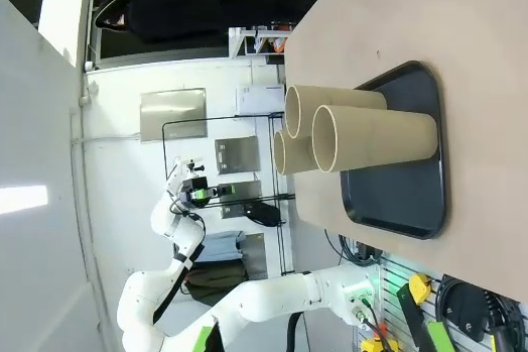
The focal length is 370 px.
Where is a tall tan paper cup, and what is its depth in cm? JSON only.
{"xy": [354, 137], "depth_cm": 42.0}
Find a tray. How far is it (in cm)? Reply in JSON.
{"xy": [398, 198], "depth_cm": 59.2}
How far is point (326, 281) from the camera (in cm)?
100.8
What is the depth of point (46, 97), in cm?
263.3
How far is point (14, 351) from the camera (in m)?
1.736
